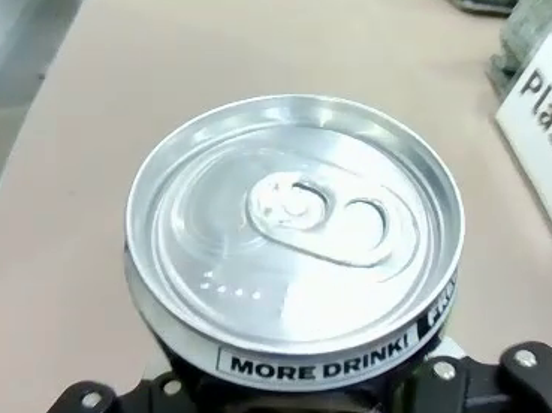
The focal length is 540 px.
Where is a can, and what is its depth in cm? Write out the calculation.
Pixel: (296, 222)
Opposite edges: (126, 253), (462, 235)
Apparent span = sqrt((462 - 126)^2 + (253 - 235)^2) = 336 px
Physical span: about 6.1 cm
Distance = focal length * physical span / apparent span = 540 * 6.1 / 336 = 9.8 cm
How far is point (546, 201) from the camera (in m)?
0.295
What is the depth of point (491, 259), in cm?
27.2
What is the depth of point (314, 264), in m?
0.093
